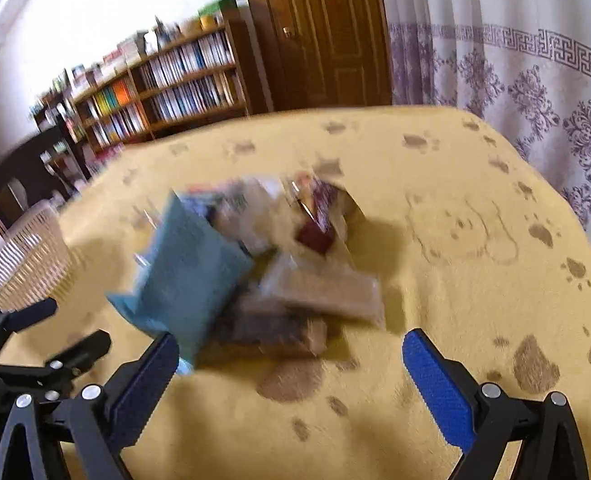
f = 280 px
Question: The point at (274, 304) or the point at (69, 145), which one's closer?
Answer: point at (274, 304)

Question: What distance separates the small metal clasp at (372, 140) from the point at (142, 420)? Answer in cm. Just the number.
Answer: Small metal clasp not found.

